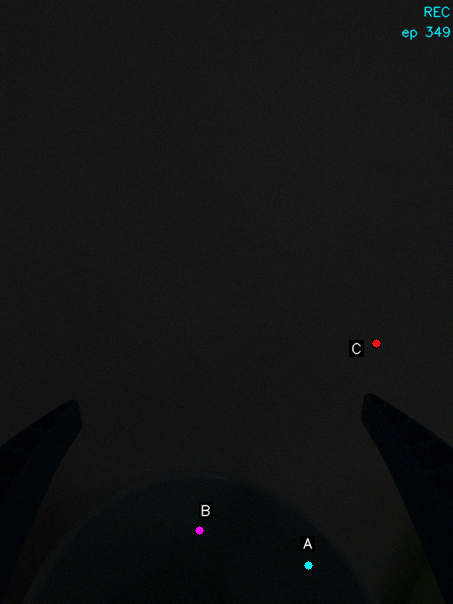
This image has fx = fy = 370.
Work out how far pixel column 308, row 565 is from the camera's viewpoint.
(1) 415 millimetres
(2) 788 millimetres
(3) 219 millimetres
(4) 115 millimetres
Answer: (3) 219 millimetres
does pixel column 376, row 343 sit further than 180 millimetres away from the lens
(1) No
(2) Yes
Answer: (2) Yes
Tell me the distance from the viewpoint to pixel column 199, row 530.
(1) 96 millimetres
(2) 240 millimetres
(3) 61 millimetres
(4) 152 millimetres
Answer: (2) 240 millimetres
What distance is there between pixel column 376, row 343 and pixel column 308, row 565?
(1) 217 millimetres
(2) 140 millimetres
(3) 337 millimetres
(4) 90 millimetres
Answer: (2) 140 millimetres
